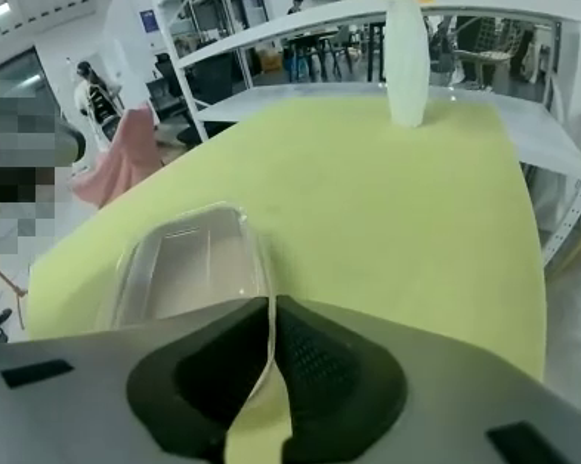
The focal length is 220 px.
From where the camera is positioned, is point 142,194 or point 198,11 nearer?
point 142,194

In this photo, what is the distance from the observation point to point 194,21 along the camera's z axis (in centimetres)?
339.2

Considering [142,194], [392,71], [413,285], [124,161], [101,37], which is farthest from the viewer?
[101,37]

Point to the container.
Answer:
[187,263]

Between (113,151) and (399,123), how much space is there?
1.526 m

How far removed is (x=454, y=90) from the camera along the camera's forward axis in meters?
0.845

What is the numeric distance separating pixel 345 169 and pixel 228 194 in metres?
0.171

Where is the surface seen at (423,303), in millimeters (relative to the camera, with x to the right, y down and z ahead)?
(100, 56, 159)

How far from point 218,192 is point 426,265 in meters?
0.279

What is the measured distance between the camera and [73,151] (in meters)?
0.127

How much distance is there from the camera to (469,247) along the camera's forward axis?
0.586 ft

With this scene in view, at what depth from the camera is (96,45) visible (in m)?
2.160

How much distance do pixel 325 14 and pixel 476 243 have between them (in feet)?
2.533

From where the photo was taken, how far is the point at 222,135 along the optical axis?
51.2cm

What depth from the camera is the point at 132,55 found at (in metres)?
2.664

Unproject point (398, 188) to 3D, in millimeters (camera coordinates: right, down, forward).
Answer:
(129, -48, 251)

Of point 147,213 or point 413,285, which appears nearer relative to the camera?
point 413,285

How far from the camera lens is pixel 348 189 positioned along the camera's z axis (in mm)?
269
